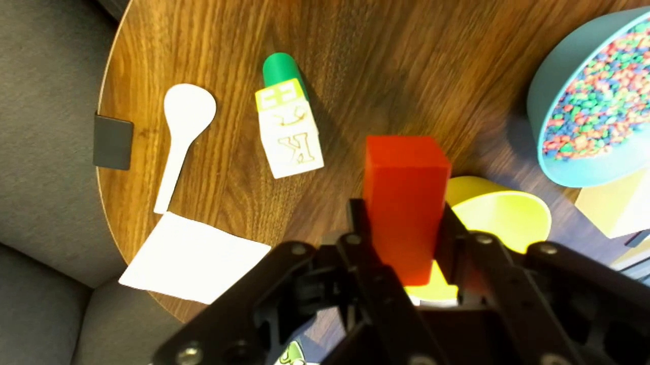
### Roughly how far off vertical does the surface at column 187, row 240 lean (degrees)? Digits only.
89

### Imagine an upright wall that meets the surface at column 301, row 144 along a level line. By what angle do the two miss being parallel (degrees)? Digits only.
74

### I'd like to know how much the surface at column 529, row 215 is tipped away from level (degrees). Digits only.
61

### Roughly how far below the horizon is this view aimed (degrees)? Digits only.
49

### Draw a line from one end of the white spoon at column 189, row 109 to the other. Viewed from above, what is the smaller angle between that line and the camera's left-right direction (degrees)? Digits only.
71

